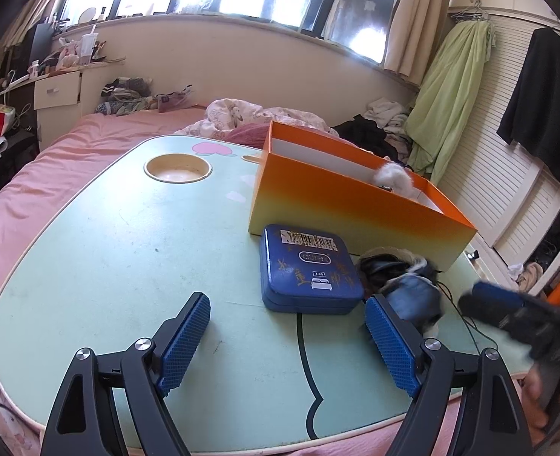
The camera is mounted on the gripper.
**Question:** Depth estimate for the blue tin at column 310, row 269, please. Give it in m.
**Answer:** about 0.141 meters

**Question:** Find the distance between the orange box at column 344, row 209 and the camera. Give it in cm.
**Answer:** about 16.7 centimeters

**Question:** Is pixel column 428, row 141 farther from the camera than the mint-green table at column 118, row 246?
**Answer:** yes

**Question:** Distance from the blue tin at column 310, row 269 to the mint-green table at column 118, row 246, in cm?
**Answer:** about 13.3 centimeters

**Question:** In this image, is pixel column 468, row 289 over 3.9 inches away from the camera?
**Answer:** yes

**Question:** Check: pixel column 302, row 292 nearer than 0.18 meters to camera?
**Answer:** yes

